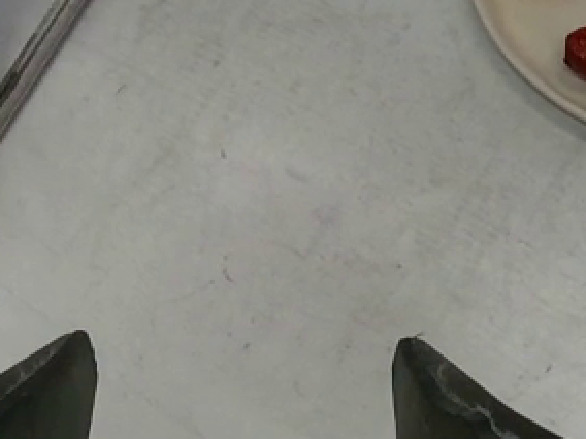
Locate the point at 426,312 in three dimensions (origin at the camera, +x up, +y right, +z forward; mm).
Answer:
(-38, 53, 325)

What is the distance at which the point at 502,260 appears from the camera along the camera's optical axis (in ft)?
1.062

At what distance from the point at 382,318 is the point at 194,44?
0.164 m

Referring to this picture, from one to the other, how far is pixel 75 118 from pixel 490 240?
20.7 centimetres

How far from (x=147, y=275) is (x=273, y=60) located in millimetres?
115

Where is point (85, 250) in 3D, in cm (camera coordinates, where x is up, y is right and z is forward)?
(-1.5, -9.6, 37.4)

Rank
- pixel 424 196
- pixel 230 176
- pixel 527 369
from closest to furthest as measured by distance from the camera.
pixel 527 369 < pixel 424 196 < pixel 230 176

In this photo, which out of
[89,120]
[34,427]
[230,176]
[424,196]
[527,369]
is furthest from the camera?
[89,120]

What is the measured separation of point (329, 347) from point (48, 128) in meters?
0.182

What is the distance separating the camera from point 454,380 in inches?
4.68

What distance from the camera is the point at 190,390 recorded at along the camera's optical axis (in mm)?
339

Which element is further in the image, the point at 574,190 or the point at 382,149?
the point at 382,149

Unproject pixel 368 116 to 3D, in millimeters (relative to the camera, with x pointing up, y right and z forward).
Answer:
(45, 33, 359)

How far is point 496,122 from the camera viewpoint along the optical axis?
343 mm

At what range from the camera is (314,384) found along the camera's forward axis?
1.072 feet

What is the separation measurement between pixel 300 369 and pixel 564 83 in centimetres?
15.9

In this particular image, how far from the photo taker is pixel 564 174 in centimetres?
32.9

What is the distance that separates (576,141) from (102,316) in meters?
0.217

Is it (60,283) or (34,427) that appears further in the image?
(60,283)

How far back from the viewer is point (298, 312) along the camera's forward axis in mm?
338

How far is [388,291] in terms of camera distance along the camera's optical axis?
33.2cm

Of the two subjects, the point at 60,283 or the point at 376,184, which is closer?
the point at 376,184

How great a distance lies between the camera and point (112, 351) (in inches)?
13.93
